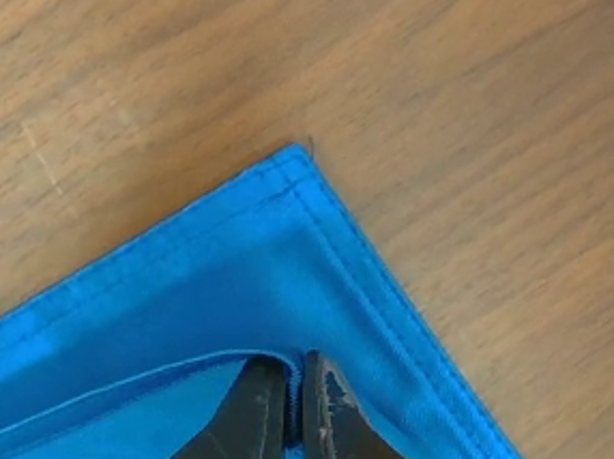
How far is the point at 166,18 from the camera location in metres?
0.17

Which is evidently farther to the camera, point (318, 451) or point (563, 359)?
point (563, 359)

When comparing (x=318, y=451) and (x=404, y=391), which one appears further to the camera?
(x=404, y=391)

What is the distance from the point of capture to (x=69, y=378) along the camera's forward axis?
0.579ft

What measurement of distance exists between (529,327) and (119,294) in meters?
0.09

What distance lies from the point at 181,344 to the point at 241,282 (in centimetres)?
1.8

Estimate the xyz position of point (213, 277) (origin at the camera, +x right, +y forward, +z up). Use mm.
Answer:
(-20, 176, -10)

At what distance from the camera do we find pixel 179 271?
17.5 centimetres

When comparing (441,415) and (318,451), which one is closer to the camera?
(318,451)

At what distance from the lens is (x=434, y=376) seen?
0.608 ft

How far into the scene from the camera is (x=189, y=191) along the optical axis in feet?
0.57

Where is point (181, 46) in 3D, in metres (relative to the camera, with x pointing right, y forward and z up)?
(-0.025, 0.169, 0.036)

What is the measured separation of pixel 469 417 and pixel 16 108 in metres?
0.12

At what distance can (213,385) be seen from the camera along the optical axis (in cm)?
18.1

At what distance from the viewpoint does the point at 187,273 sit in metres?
0.18

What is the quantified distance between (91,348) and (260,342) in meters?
0.04

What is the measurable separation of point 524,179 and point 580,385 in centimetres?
4.9

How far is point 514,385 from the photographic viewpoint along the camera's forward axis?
7.43 inches

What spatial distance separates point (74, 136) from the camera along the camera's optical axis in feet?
0.56

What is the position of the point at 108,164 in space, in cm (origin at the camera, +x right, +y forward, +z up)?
(-4.0, 17.1, 1.3)

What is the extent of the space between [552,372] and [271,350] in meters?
0.06
